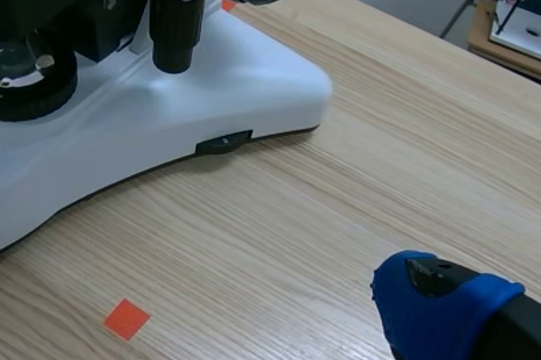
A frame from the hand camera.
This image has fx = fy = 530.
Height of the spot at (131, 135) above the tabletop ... 0.048 metres.
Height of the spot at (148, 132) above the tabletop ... 0.046 metres.
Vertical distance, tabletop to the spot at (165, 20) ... 0.106 metres.
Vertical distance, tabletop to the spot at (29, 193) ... 0.046 metres.
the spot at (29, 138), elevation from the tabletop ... 0.068 metres.
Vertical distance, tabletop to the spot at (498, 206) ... 0.000 metres.
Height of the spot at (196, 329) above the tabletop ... 0.000 metres.
